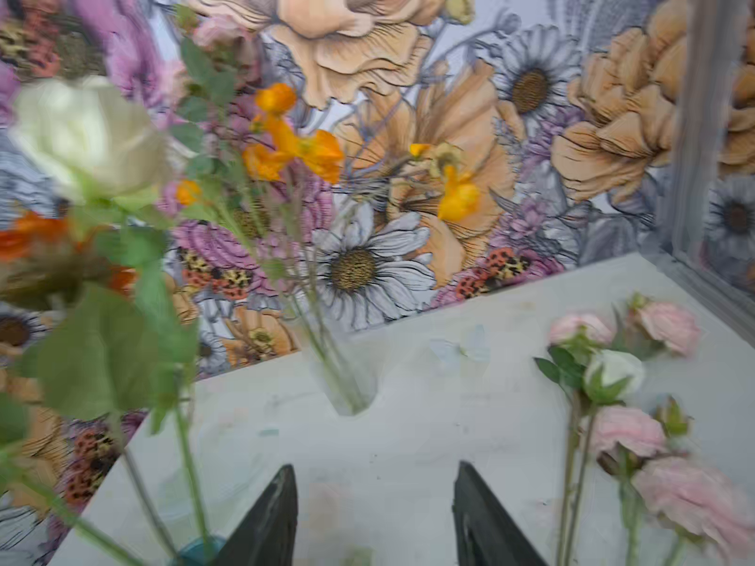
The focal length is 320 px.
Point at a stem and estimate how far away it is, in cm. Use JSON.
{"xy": [571, 537], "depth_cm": 31.2}
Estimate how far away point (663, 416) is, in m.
0.342
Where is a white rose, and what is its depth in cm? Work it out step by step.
Pixel: (90, 136)
Edge pixels: (51, 176), (136, 103)
Size in pixels = sqrt((136 - 51)^2 + (176 - 103)^2) = 112 px
Physical size ≈ 6.0 cm
Depth = focal length * physical size / size in pixels = 320 * 6.0 / 112 = 17.1 cm
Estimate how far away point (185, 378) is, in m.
0.189
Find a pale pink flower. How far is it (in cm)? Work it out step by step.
Pixel: (684, 490)
Edge pixels: (685, 528), (721, 472)
Size in pixels = sqrt((721 - 685)^2 + (528 - 472)^2) = 67 px
Physical size ≈ 5.4 cm
Depth = focal length * physical size / size in pixels = 320 * 5.4 / 67 = 25.8 cm
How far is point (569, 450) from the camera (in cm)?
37.0
